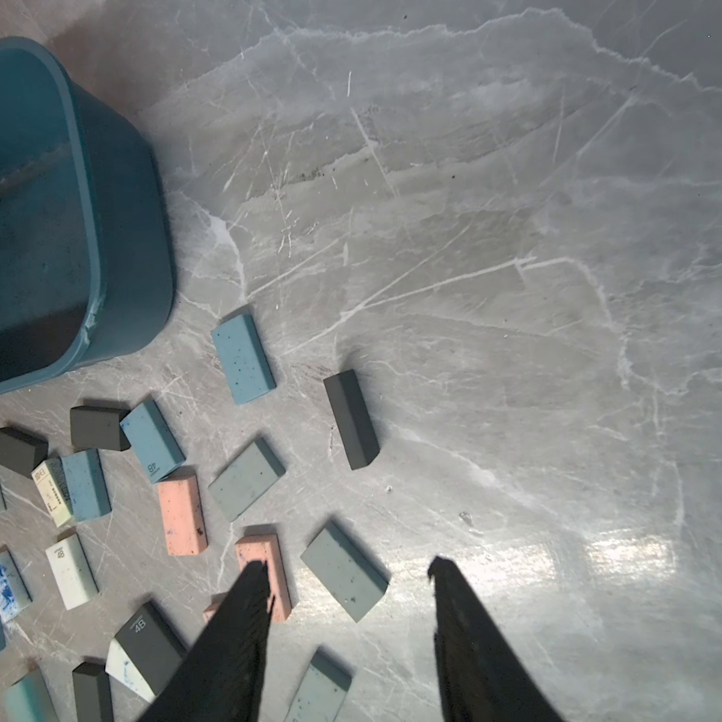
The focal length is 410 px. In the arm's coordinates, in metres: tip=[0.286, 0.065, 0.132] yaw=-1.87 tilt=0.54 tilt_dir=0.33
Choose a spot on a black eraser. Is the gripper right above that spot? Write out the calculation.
Black eraser: at (349, 410)
Going straight down, the gripper lands at: (432, 449)
Offset right in the image ≈ -0.038 m
Offset up in the image ≈ 0.021 m
Image right, in the arm's axes = (cos(yaw), sin(yaw)) = (cos(-1.87), sin(-1.87)) = (-0.295, -0.956)
Image up, in the arm's axes = (-sin(yaw), cos(yaw)) = (0.956, -0.295)
Move = offset right * image right + offset up * image up = -0.038 * (-0.295, -0.956) + 0.021 * (0.956, -0.295) = (0.031, 0.030) m
Goal = tip + move = (0.286, 0.065) + (0.031, 0.030) = (0.317, 0.095) m
Distance to move = sqrt(0.031^2 + 0.030^2) = 0.043 m
Lined up (within 0.02 m)? 0.043 >= 0.02, so no
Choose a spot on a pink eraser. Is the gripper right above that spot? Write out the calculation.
Pink eraser: at (181, 509)
Going straight down, the gripper lands at: (432, 449)
Offset right in the image ≈ -0.153 m
Offset up in the image ≈ -0.047 m
Image right, in the arm's axes = (cos(yaw), sin(yaw)) = (cos(-1.87), sin(-1.87)) = (-0.295, -0.956)
Image up, in the arm's axes = (-sin(yaw), cos(yaw)) = (0.956, -0.295)
Move = offset right * image right + offset up * image up = -0.153 * (-0.295, -0.956) + (-0.047) * (0.956, -0.295) = (0.000, 0.160) m
Goal = tip + move = (0.286, 0.065) + (0.000, 0.160) = (0.286, 0.225) m
Distance to move = sqrt(0.000^2 + 0.160^2) = 0.160 m
Lined up (within 0.02 m)? 0.160 >= 0.02, so no
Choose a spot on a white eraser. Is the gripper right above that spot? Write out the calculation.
White eraser: at (65, 555)
Going straight down, the gripper lands at: (432, 449)
Offset right in the image ≈ -0.256 m
Offset up in the image ≈ -0.092 m
Image right, in the arm's axes = (cos(yaw), sin(yaw)) = (cos(-1.87), sin(-1.87)) = (-0.295, -0.956)
Image up, in the arm's axes = (-sin(yaw), cos(yaw)) = (0.956, -0.295)
Move = offset right * image right + offset up * image up = -0.256 * (-0.295, -0.956) + (-0.092) * (0.956, -0.295) = (-0.012, 0.272) m
Goal = tip + move = (0.286, 0.065) + (-0.012, 0.272) = (0.274, 0.337) m
Distance to move = sqrt((-0.012)^2 + 0.272^2) = 0.272 m
Lined up (within 0.02 m)? 0.272 >= 0.02, so no
